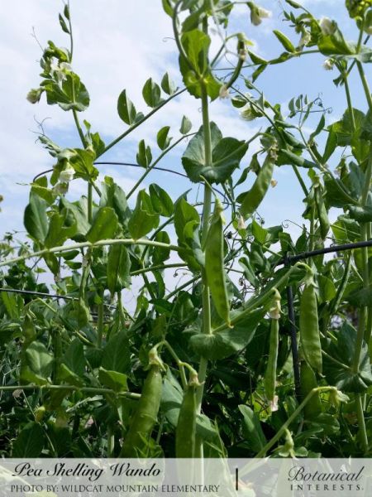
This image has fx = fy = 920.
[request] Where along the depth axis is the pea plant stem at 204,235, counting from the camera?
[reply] 0.567 m
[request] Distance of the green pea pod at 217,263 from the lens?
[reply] 0.532 m
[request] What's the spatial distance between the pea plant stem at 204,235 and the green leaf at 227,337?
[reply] 0.065 m
